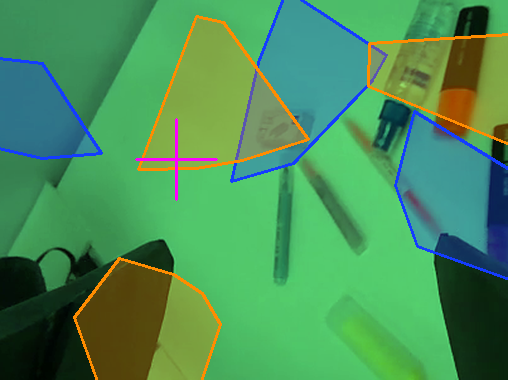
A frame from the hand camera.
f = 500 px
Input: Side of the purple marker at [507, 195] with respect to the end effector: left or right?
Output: Right, judging by the image.
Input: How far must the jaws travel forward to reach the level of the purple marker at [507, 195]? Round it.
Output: 12 cm forward.
